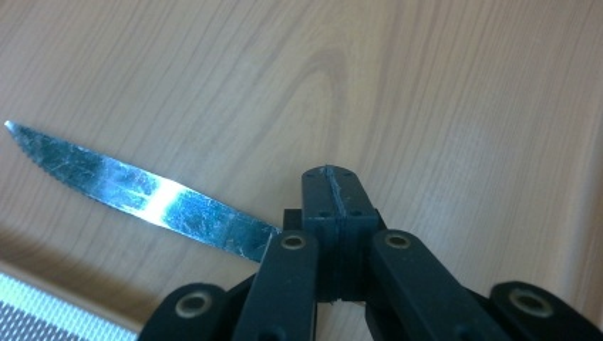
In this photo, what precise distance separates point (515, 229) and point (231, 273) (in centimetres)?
11.1

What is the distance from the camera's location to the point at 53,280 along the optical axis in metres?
0.101

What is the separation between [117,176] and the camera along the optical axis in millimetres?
112

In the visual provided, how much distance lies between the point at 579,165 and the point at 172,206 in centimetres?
16.6

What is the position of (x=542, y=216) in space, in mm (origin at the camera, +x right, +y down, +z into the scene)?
(97, 19, 124)

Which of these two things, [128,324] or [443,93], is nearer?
[128,324]

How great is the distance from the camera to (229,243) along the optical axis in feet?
0.360

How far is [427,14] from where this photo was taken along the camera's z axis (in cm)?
13.8

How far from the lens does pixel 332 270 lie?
76 mm

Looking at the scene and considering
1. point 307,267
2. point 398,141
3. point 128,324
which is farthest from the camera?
point 398,141

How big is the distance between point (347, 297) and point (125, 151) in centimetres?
9.6

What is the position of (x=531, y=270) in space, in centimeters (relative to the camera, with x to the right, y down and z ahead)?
(8.9, 3.9, 11.9)

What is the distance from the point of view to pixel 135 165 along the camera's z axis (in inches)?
4.54

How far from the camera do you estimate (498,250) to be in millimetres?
119

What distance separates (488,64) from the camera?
13.5cm

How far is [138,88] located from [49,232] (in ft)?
0.200

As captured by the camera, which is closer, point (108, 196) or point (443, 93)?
point (108, 196)

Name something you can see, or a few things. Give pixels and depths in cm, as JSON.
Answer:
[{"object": "wooden tray", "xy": [440, 107], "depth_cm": 12.9}, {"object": "serrated steel blade", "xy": [142, 188], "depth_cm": 11.2}]
